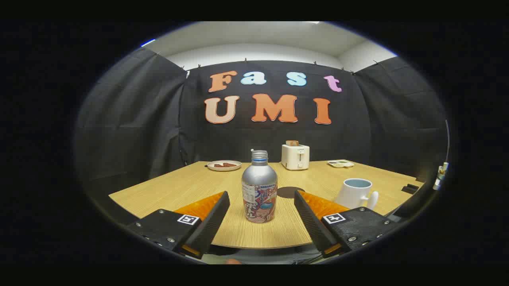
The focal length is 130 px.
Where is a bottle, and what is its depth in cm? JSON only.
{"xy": [259, 176], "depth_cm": 20.6}
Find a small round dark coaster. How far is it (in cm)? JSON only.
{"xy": [287, 191], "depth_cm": 38.2}
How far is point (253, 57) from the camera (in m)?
0.962
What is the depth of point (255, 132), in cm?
93.0
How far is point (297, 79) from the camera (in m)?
0.893
